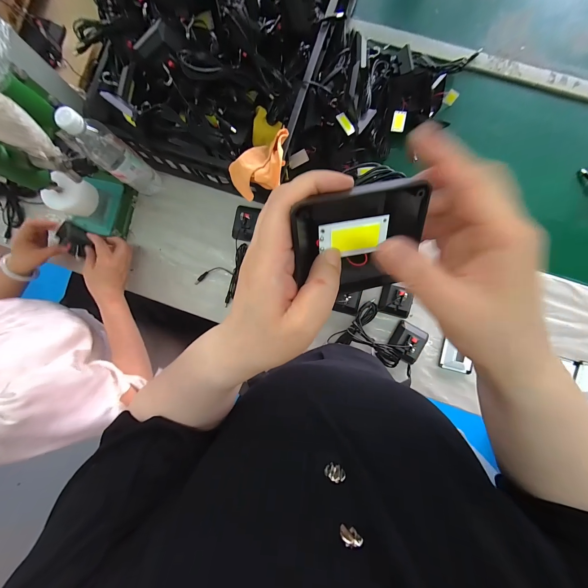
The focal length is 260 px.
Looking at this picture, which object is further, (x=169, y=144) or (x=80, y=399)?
(x=169, y=144)

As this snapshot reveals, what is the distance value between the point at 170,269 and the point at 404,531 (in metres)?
0.66

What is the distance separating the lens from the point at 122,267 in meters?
0.56

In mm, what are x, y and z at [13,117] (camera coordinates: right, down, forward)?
(-369, -232, 342)

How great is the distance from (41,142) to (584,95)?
3.537 ft

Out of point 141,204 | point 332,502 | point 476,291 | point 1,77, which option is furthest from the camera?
point 141,204

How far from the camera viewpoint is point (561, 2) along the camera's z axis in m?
0.62

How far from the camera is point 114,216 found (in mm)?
608

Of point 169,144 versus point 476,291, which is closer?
point 476,291

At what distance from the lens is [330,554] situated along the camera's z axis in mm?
141

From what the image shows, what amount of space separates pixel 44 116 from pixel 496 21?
3.207 feet

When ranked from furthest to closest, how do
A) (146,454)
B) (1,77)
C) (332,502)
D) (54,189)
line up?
1. (54,189)
2. (1,77)
3. (146,454)
4. (332,502)

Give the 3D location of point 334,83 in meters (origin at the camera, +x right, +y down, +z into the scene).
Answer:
(0.086, -0.449, 0.554)

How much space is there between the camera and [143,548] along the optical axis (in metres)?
0.15

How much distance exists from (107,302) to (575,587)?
2.267ft

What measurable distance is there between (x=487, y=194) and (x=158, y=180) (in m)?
0.69

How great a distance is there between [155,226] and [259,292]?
62.5cm

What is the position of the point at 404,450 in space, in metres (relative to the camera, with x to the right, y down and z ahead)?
(0.084, 0.119, 0.196)

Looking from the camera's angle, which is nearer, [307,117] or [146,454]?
[146,454]

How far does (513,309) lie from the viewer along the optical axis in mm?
130

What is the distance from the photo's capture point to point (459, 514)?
165 mm

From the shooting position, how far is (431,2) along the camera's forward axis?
65.9cm

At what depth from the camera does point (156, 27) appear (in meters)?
0.40
